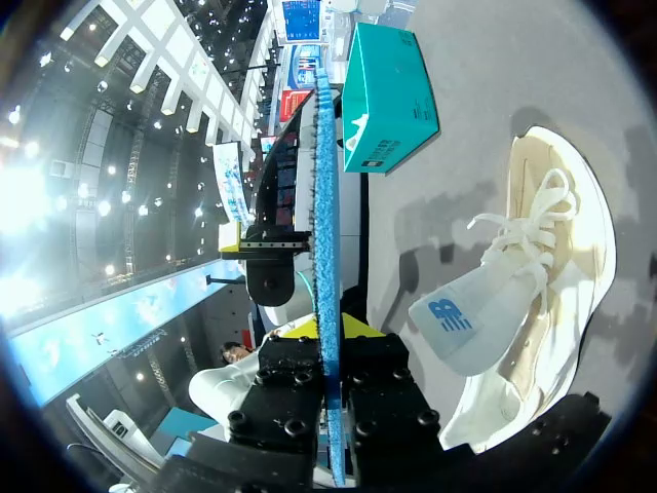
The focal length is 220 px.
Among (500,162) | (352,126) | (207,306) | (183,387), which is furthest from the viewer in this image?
(207,306)

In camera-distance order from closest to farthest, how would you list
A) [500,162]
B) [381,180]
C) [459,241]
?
[500,162]
[459,241]
[381,180]

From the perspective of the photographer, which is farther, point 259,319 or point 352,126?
point 259,319

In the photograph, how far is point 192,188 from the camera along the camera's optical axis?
17.750 ft

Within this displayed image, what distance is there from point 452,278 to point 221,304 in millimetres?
7185

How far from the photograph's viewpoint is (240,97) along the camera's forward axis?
6.428 m

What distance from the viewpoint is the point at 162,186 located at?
4.282m

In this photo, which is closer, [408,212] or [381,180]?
[408,212]

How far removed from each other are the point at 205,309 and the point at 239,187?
4.089 m

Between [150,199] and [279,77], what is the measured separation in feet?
20.536

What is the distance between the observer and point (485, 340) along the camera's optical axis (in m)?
0.084

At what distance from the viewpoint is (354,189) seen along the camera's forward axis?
102.79 inches

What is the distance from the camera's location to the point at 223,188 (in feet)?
20.463

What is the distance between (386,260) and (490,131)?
545 mm

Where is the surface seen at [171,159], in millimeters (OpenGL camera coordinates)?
(-4368, 2088, -4457)

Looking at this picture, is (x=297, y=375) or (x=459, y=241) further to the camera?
(x=459, y=241)

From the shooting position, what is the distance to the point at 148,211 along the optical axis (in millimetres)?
3859

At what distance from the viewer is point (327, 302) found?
73 millimetres

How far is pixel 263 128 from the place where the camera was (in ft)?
22.198

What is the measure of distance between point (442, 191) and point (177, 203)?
21.186ft

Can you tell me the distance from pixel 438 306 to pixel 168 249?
20.807 feet

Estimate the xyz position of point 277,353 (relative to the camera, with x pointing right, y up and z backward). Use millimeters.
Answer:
(-23, -49, -80)

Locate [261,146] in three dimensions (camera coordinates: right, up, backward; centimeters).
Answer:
(-237.0, 298.6, -650.7)
